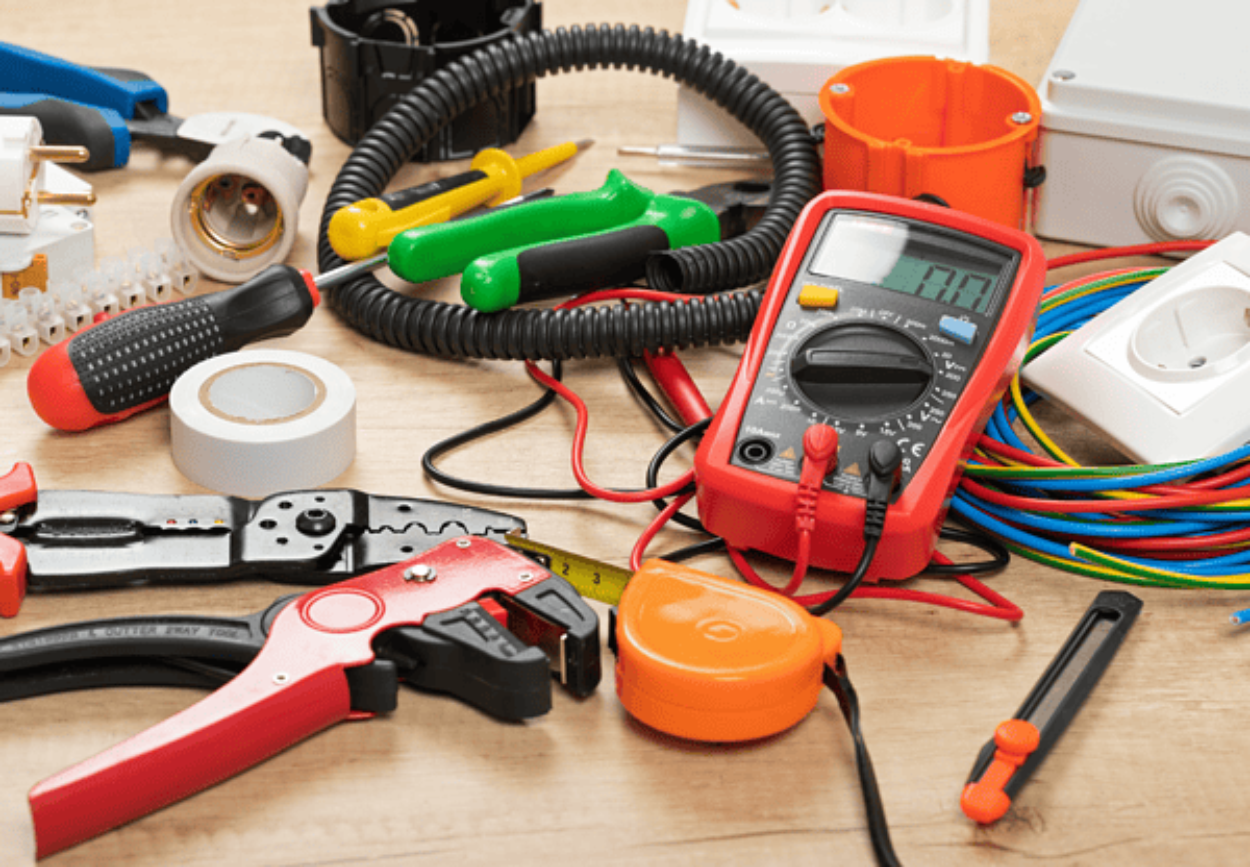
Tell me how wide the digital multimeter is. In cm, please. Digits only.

7.7

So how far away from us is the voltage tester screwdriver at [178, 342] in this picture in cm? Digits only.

68.3

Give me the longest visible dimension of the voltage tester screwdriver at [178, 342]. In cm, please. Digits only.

18.2

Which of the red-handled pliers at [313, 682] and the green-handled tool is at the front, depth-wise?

red-handled pliers

